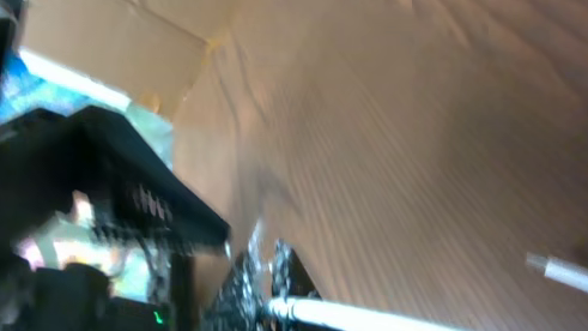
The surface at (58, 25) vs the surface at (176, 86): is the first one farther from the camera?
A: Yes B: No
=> B: No
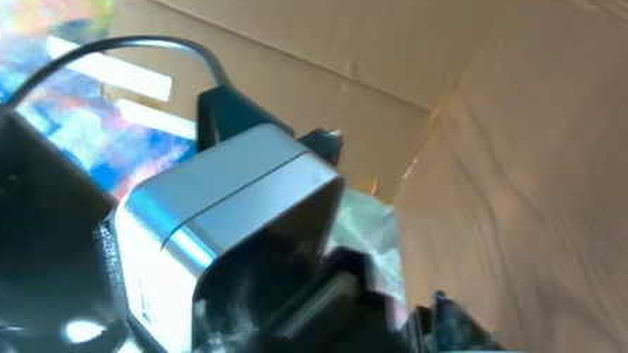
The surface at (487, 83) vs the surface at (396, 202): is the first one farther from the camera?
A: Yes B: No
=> B: No
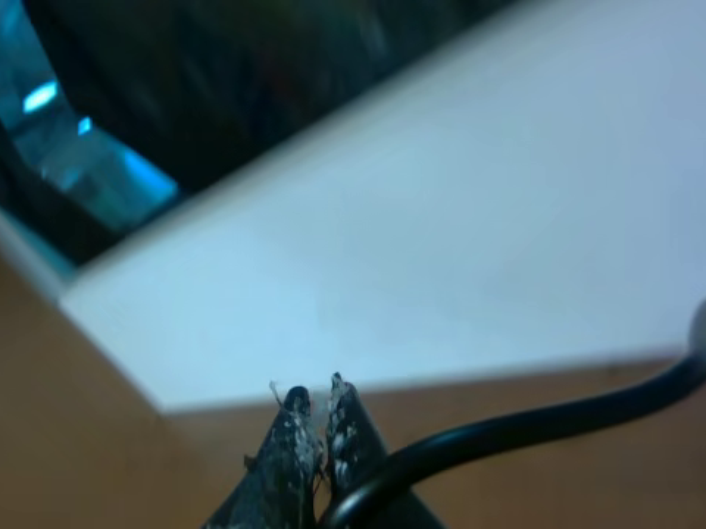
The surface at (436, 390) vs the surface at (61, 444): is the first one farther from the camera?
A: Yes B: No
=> B: No
